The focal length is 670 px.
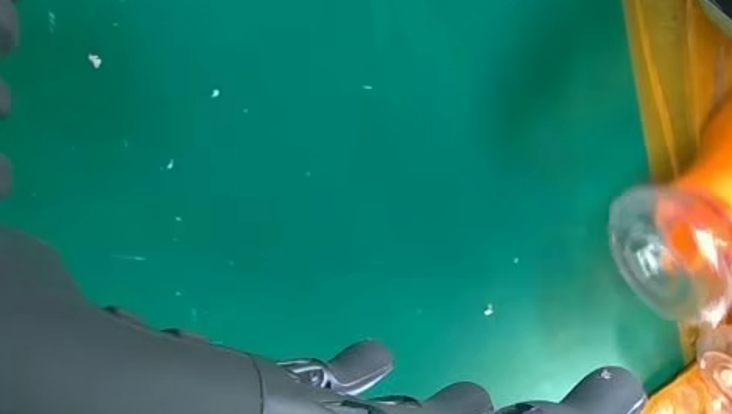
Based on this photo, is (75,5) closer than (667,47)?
Yes

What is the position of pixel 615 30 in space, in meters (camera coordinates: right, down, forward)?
(0.096, -0.069, 0.249)

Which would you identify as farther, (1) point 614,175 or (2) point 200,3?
(1) point 614,175

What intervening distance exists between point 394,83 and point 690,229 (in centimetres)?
13.1

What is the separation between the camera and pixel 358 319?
0.252m

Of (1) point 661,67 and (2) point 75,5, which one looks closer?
(2) point 75,5

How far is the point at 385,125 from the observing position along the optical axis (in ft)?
0.742

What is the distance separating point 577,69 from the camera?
0.249 metres

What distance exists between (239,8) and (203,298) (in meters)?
0.091

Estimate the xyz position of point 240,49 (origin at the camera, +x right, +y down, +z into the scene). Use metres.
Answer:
(-0.034, -0.044, 0.198)

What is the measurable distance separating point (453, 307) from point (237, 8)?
0.141 meters

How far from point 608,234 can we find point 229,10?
188 millimetres

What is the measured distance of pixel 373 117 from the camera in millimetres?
223

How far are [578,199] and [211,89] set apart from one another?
156 millimetres

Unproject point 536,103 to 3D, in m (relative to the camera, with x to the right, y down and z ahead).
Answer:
(0.064, -0.039, 0.248)

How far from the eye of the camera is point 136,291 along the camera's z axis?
0.704ft

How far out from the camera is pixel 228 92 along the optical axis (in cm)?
20.2

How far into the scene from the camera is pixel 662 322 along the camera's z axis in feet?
1.106

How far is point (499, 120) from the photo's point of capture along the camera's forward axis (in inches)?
9.61

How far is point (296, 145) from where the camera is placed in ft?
0.710
